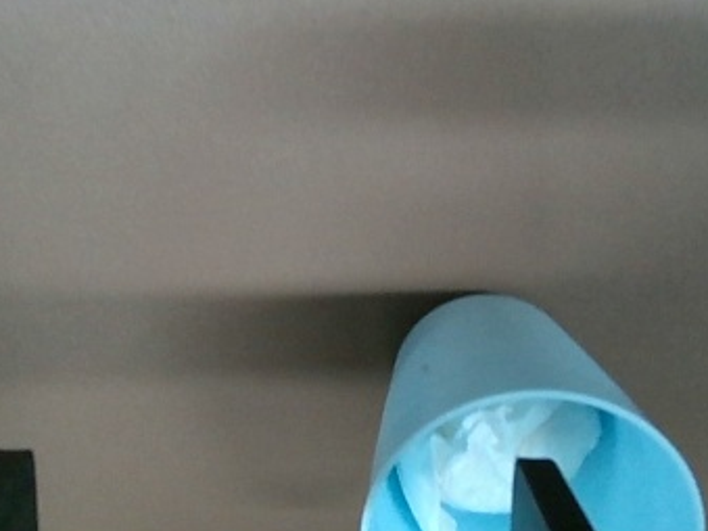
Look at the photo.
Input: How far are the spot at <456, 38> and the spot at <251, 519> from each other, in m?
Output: 0.174
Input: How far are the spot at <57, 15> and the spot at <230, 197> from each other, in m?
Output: 0.074
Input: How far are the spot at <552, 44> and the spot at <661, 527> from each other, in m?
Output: 0.130
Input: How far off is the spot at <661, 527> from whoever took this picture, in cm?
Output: 20.4
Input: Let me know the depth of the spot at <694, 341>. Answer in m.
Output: 0.260
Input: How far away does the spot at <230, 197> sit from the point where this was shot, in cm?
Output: 24.6
